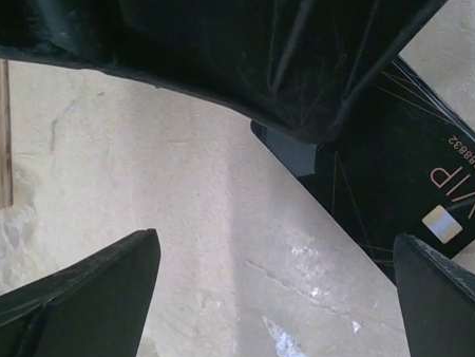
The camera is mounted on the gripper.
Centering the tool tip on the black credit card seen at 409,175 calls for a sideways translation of 4.5 cm to the right.
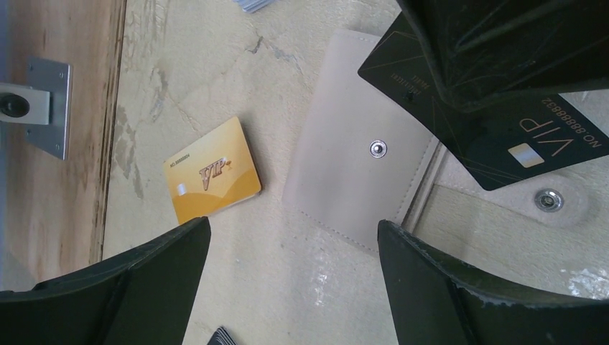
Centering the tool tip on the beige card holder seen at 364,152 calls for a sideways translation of 3.7 cm to the right.
